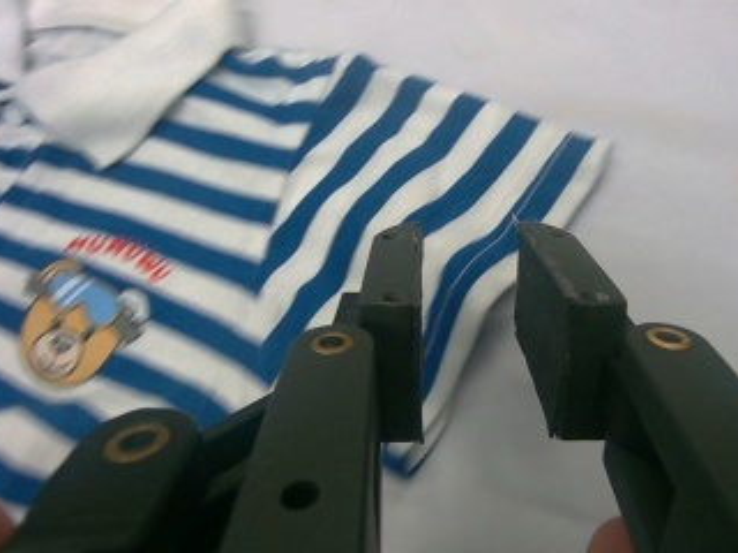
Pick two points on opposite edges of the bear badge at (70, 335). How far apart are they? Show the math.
True size ≈ 3.1 cm
Endpoints: (48, 380), (98, 281)
Size in the image = √((98 - 48)² + (380 - 281)²) = 111 px
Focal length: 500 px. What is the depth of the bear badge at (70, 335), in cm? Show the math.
Depth = focal length × true size / size in the image = 500 × 3.1 / 111 = 14.0 cm
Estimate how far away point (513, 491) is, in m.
0.11
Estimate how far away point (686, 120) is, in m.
0.15
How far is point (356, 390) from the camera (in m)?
0.06
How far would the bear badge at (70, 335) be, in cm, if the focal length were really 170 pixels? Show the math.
Depth = focal length × true size / size in the image = 170 × 3.1 / 111 = 4.7 cm
